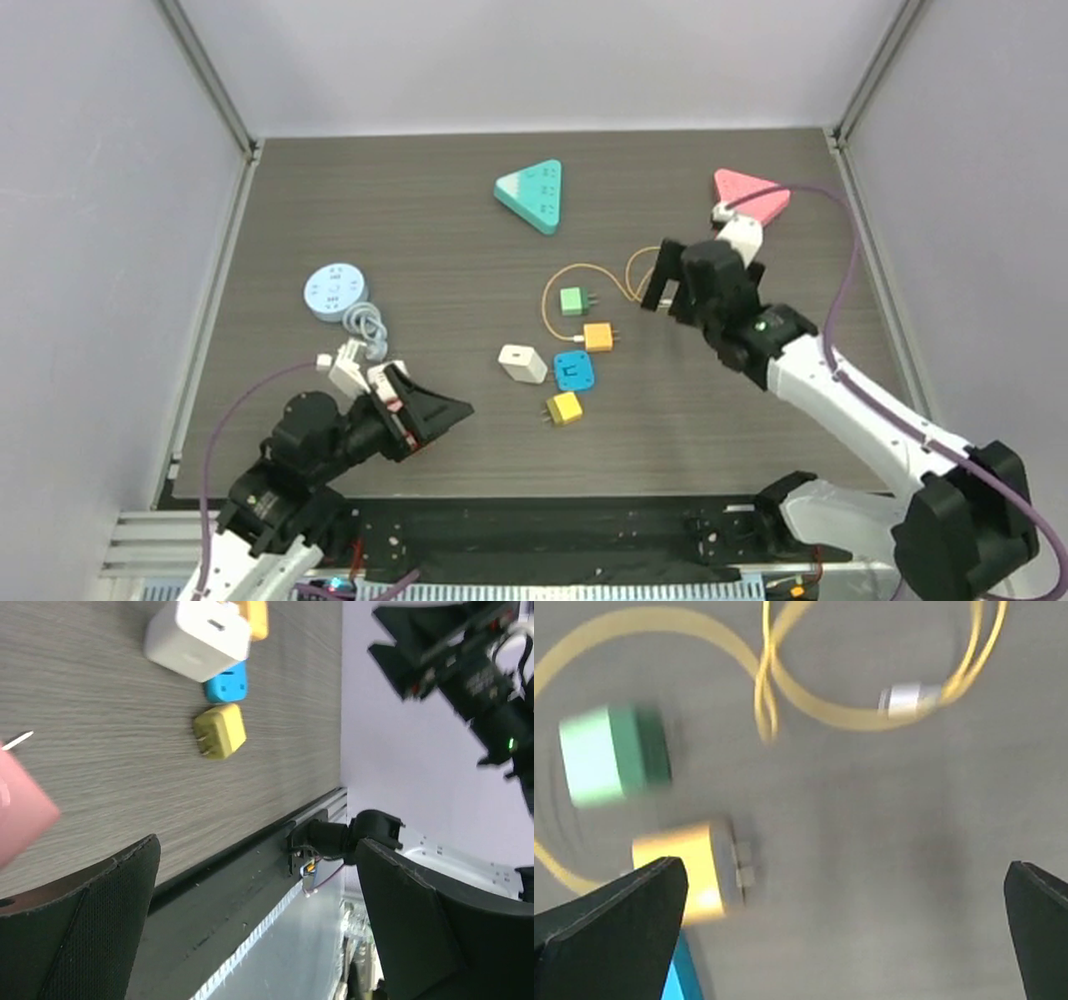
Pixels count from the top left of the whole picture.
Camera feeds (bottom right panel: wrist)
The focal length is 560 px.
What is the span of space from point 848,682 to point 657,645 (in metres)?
0.111

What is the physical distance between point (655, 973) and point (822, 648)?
20.1cm

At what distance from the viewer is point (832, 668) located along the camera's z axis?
0.940ft

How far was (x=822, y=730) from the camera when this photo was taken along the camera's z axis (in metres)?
0.286

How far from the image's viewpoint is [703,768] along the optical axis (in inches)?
12.00

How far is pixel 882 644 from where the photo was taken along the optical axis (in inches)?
10.99

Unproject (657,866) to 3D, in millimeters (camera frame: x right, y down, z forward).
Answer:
(-35, 17, 141)

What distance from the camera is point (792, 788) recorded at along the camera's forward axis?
290mm

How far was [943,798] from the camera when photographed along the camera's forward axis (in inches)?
10.51

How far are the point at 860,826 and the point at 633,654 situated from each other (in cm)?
16.1

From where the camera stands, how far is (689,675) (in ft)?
1.017

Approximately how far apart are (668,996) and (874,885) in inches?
4.68

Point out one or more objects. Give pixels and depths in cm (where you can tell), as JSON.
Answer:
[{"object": "green plug", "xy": [611, 752], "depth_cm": 29.4}, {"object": "orange plug", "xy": [693, 868]}]

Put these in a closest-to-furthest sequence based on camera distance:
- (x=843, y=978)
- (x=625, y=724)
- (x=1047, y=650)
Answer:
(x=1047, y=650) → (x=843, y=978) → (x=625, y=724)

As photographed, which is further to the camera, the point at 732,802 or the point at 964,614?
the point at 732,802

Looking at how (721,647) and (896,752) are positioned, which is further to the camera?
(721,647)

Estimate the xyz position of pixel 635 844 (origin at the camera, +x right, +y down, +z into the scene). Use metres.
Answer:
(-0.083, 0.023, 0.291)

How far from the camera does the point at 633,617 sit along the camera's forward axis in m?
0.322
